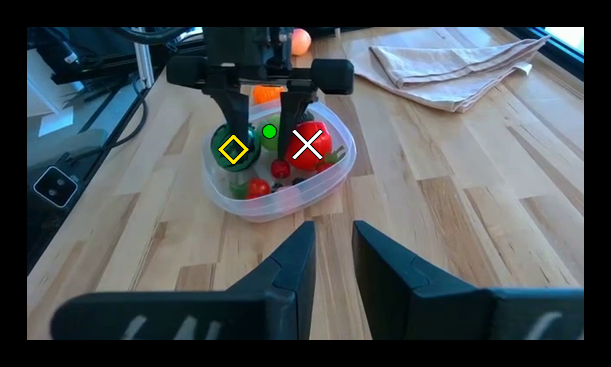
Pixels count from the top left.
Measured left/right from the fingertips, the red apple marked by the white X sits 0.015 metres left.
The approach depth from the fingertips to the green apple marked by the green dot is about 0.234 metres.
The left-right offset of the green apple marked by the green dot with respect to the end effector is 0.060 metres left.
